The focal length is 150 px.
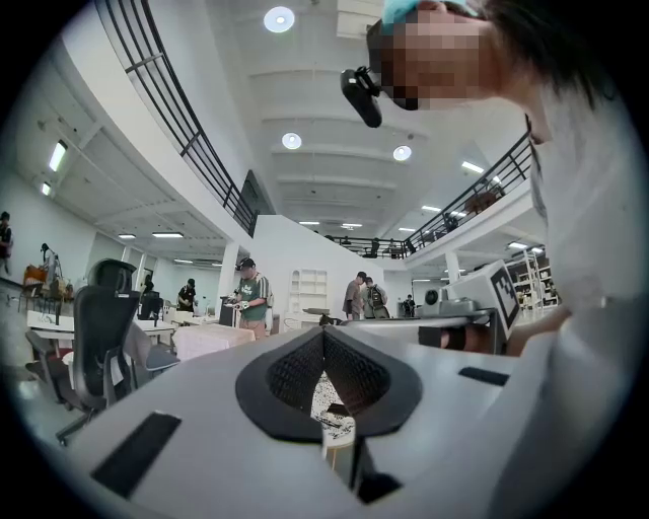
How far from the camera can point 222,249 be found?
166.26 inches

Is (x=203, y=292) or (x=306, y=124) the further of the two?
(x=203, y=292)

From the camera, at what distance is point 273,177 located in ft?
17.60

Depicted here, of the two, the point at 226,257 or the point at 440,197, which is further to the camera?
the point at 440,197

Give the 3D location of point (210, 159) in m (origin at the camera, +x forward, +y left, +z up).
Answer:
(2.405, 2.270, 1.963)

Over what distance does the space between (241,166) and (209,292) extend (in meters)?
4.31

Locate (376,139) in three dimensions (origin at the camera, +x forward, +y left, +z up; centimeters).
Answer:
(386.2, -168.6, 356.0)

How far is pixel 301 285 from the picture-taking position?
3786mm

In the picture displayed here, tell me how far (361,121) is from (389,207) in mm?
3958

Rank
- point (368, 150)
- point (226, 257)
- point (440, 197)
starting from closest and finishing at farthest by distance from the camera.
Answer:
1. point (226, 257)
2. point (368, 150)
3. point (440, 197)

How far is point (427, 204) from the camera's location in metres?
5.89

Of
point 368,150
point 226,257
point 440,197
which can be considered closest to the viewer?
point 226,257

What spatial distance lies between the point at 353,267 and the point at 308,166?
12.662ft

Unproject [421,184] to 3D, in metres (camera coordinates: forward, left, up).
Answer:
(5.077, -3.925, 2.781)

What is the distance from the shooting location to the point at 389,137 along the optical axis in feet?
12.21

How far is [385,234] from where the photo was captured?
26.718 ft

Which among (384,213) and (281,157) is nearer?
(281,157)

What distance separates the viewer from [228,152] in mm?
2996

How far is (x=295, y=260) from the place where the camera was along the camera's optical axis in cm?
401.3

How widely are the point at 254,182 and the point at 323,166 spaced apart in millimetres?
2609

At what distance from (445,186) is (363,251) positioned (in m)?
4.37

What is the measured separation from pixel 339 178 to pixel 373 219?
115.84 inches

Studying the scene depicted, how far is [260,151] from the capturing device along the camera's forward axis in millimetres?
4132
